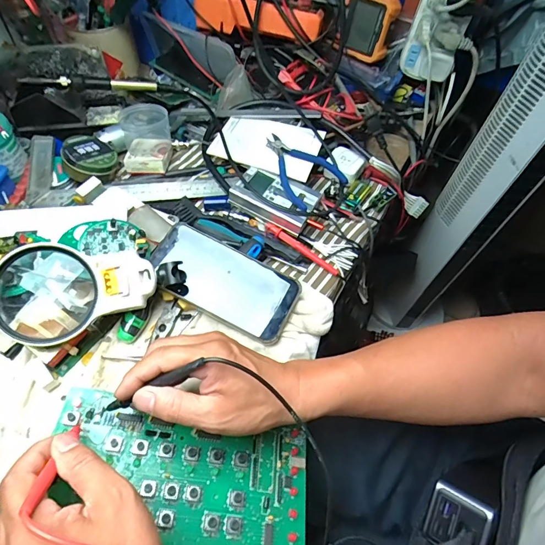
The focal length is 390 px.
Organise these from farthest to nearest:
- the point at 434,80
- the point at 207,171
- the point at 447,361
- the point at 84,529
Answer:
the point at 434,80 > the point at 207,171 > the point at 447,361 > the point at 84,529

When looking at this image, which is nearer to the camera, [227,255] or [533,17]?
[227,255]

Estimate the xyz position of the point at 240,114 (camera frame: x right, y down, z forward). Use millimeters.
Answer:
(-45, -224, 555)

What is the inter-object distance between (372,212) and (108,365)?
383 millimetres

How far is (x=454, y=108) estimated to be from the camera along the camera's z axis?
0.67m

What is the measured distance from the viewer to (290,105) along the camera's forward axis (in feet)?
1.77

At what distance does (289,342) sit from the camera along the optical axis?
1.376ft

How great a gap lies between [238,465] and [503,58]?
0.73m

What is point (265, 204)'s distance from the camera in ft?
1.60

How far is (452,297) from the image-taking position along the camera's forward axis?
1.17 metres

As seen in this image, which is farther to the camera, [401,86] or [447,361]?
[401,86]

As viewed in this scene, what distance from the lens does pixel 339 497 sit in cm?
41.9

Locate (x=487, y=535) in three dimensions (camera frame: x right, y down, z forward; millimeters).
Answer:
(170, 209, 310)

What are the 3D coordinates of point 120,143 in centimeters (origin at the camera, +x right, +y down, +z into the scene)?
(-21.0, -17.9, 54.2)

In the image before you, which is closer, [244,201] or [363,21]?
[244,201]

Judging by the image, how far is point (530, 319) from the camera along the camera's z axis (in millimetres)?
344

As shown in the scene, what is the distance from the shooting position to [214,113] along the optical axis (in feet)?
1.86

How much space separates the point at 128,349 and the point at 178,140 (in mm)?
312

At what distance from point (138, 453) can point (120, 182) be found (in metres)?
0.35

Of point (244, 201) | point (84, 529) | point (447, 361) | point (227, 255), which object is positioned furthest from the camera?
point (244, 201)

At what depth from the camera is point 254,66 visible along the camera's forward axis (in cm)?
59.5

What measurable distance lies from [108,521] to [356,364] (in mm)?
215

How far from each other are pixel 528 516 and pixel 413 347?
0.16m
